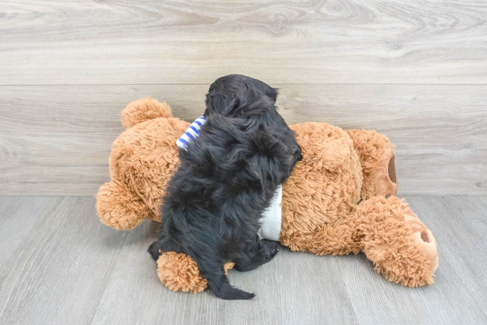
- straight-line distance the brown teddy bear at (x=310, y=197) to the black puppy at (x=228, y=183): 0.14 metres
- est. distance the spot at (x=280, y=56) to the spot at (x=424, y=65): 0.23 metres
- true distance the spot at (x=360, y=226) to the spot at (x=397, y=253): 0.06 metres
